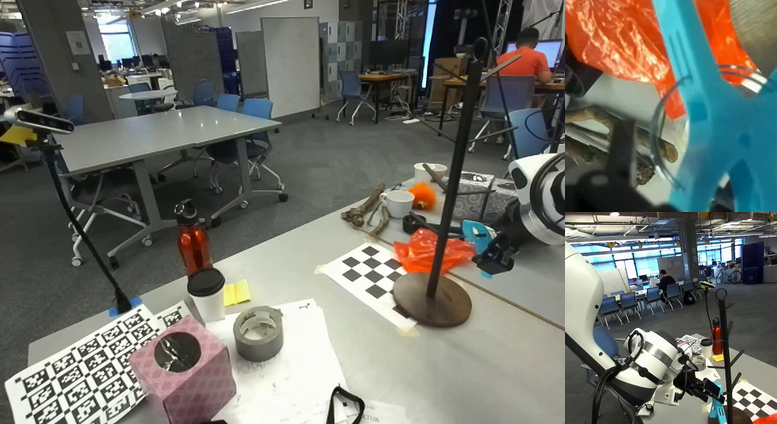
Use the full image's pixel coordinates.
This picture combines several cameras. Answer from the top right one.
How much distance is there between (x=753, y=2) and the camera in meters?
0.334

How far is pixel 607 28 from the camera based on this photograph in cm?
44.1

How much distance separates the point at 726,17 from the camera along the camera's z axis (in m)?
0.371

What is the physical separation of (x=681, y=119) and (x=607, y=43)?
12.3 centimetres

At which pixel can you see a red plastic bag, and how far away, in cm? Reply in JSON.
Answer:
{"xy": [618, 7], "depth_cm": 41.6}

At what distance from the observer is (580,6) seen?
43.7 cm

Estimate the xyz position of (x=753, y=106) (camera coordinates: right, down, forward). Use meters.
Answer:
(0.030, 0.000, 0.176)

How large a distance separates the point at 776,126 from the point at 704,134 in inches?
1.14

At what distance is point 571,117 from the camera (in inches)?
24.91

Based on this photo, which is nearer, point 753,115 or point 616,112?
point 753,115

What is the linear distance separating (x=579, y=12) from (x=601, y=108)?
0.601ft

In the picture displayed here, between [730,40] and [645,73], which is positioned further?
[645,73]

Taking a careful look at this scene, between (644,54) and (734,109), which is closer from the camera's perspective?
(734,109)

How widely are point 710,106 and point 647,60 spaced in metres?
0.276

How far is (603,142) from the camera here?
26.11 inches

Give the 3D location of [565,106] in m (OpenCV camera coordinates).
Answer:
(-0.136, 0.001, 0.613)

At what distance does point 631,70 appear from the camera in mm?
459

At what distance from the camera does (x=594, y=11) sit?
43.6 centimetres
